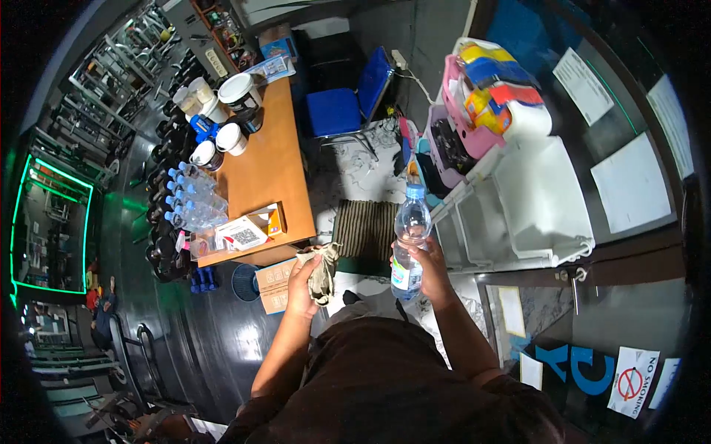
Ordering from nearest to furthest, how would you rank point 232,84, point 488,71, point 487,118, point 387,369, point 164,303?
point 387,369 < point 488,71 < point 487,118 < point 232,84 < point 164,303

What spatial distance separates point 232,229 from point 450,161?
88.8cm

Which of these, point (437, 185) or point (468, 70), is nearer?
point (468, 70)

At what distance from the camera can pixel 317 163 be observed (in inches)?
68.94

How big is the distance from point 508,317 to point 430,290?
1.05m

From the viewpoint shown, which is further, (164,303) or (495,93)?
(164,303)

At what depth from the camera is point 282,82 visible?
106.4cm

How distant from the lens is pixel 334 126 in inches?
51.43

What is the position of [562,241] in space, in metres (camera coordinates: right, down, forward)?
(0.739, 0.029, 0.547)

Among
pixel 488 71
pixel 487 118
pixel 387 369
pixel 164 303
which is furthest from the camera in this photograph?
pixel 164 303

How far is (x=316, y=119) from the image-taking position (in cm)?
131.6

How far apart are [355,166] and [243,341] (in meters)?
1.65

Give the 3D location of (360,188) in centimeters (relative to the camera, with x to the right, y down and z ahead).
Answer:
(5.0, -32.0, 162.0)

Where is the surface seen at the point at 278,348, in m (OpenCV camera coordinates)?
(-0.148, 0.229, 0.394)

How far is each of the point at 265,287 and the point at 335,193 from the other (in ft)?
2.72

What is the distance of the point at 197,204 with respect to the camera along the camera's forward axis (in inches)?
28.72

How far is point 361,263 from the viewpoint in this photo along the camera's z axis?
5.020 feet

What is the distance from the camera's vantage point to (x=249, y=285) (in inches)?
58.76

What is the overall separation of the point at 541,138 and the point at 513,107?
0.14m

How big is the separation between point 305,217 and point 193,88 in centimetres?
89.6

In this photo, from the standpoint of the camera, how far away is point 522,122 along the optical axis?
16.29 inches

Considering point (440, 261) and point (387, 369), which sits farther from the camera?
point (440, 261)

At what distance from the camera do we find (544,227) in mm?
539
